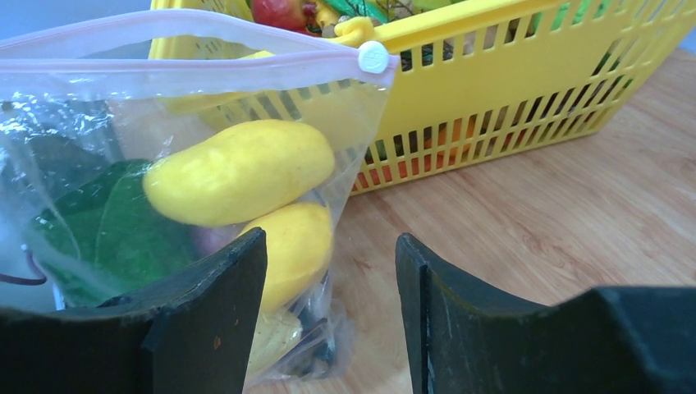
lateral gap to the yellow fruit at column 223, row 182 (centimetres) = left: 6.6
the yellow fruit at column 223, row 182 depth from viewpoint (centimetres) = 20.9
